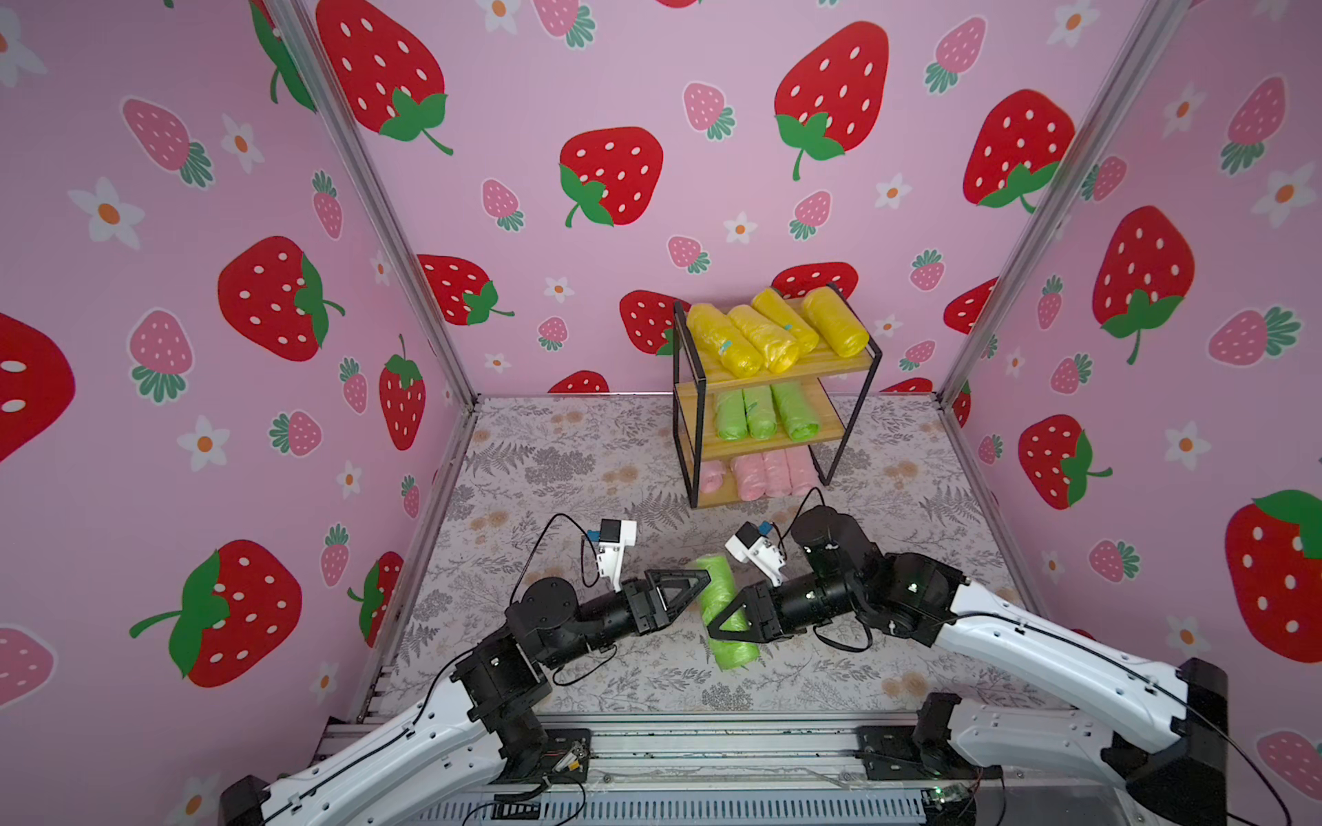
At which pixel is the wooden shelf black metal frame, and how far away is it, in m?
(768, 437), 0.914 m
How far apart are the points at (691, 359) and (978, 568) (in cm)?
67.8
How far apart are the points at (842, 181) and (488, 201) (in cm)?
63.4
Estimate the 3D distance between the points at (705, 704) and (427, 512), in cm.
70.2
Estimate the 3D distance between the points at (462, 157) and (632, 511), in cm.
70.3
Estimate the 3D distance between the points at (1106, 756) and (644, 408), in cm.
96.8
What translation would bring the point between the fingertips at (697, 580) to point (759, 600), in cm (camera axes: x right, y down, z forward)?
7.2, 1.1, -4.6
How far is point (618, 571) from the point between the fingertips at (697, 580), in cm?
10.6
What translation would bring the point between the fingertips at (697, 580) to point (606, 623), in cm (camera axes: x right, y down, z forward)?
-10.8, 3.2, -6.5
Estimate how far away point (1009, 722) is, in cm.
58.4
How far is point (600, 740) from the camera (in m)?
0.772
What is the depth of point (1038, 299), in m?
0.959
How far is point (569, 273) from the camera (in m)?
1.025
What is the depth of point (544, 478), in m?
1.084
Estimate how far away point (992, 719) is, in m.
0.596
